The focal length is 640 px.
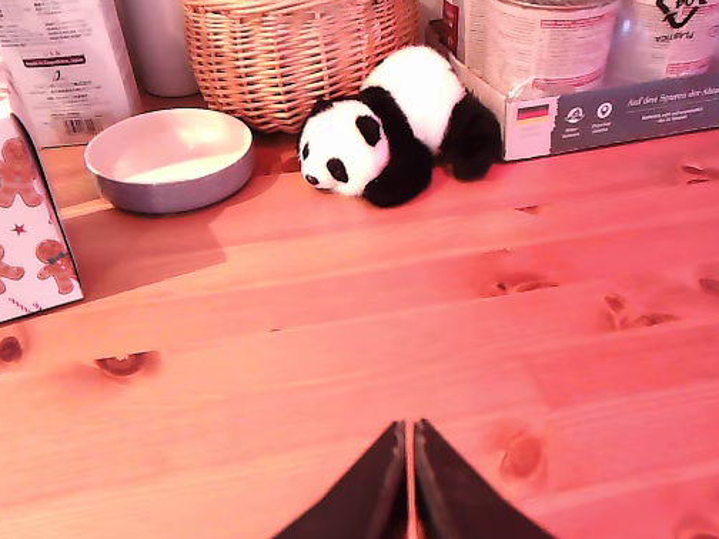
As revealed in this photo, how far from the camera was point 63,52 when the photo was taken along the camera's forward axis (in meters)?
0.53

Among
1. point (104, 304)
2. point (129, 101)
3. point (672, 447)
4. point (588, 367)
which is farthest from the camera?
point (129, 101)

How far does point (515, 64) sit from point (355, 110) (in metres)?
0.14

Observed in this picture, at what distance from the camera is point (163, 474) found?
310 mm

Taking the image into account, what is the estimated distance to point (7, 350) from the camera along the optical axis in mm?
383

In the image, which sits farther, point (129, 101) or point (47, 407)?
point (129, 101)

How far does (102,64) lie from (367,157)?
9.43 inches

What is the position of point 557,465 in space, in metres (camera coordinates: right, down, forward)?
(0.094, 0.093, 0.300)

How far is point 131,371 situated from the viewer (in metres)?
0.36

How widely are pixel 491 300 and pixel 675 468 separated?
0.14 m

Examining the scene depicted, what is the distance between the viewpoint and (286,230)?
0.46 metres

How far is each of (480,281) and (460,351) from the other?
6.4 centimetres

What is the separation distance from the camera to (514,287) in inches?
15.78

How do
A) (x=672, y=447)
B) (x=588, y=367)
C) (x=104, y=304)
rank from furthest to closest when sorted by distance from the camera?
(x=104, y=304), (x=588, y=367), (x=672, y=447)

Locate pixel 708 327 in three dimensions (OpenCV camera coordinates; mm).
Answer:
(201, 33, 365)

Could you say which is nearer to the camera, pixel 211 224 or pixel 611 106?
pixel 211 224

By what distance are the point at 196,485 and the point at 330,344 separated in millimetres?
108

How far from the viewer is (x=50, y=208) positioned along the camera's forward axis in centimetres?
37.6

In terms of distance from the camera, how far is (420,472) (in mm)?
109

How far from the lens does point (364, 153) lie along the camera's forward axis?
475 mm

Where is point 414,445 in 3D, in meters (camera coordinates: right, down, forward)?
(0.010, 0.033, 0.118)

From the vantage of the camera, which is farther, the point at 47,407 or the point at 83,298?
the point at 83,298

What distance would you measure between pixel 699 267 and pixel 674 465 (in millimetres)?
160
